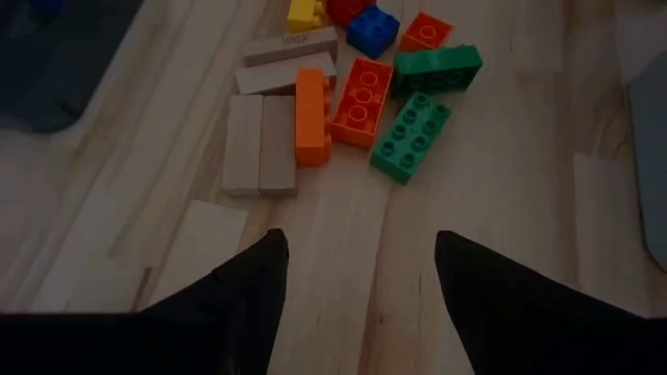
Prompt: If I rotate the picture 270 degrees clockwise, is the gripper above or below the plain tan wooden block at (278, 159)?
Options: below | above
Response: above

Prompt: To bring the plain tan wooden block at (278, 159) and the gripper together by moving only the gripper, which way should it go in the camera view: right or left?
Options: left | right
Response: left

